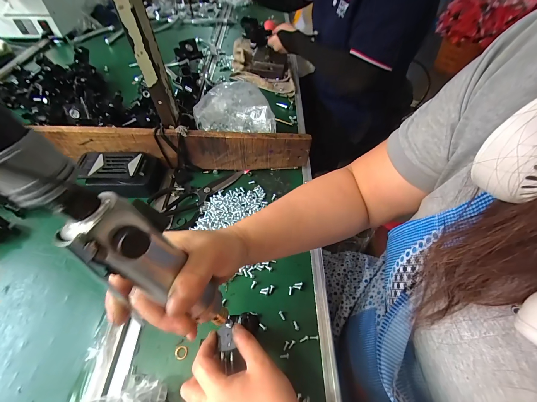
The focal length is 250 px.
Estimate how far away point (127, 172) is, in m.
0.45
